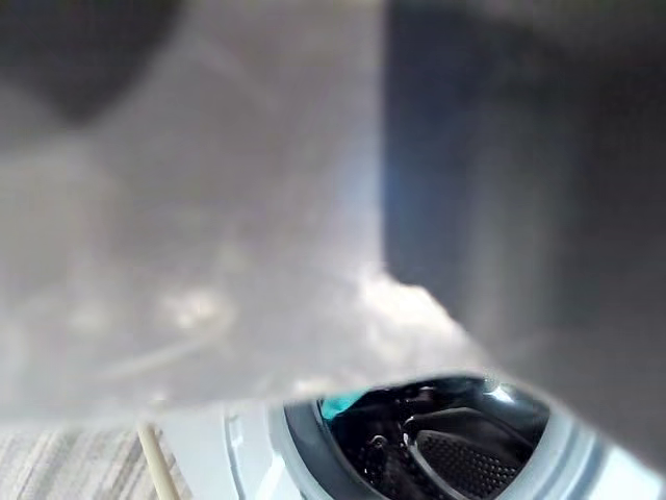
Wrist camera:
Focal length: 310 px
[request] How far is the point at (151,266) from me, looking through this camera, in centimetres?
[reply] 9.3 cm
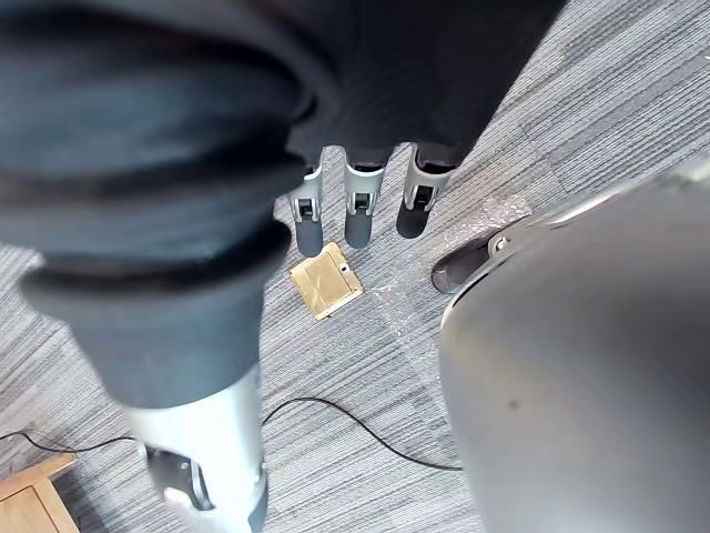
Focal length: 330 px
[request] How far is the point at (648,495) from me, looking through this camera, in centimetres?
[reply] 6.8 cm
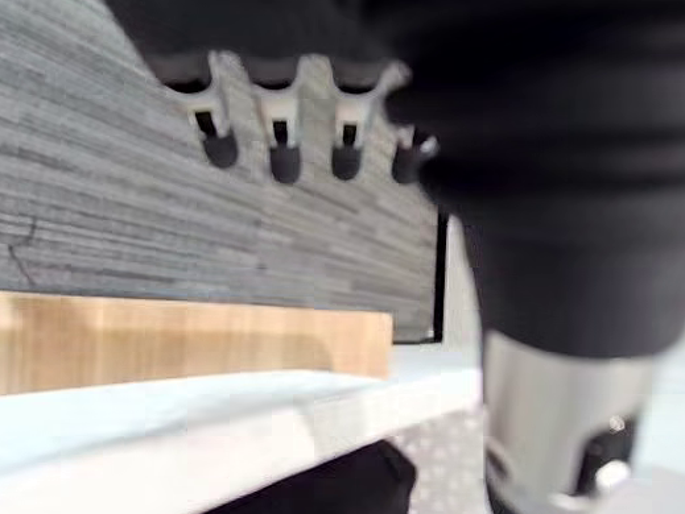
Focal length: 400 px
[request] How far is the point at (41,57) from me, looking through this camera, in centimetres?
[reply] 50.8 cm
